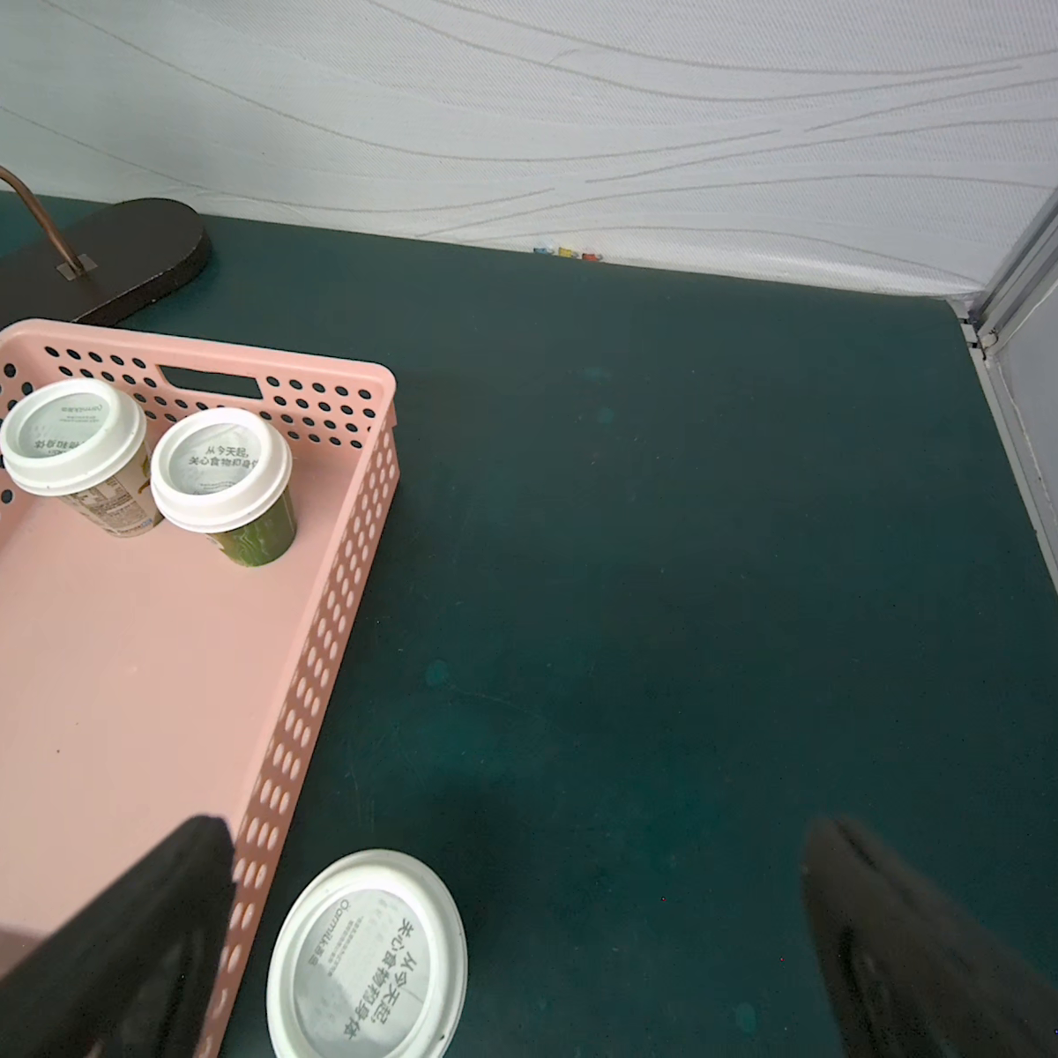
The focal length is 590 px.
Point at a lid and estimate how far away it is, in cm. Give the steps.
Pixel: (368, 960)
Edges: (273, 953), (465, 953)
Span in pixels = 465 - 273 = 192 px
Actual span ~ 7.0 cm
Depth = focal length * actual span / span in pixels = 590 * 7.0 / 192 = 21.5 cm
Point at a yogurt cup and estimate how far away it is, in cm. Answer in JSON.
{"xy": [220, 457], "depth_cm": 34.1}
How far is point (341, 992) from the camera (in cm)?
21.1
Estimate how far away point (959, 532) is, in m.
0.416
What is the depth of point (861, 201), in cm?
49.0
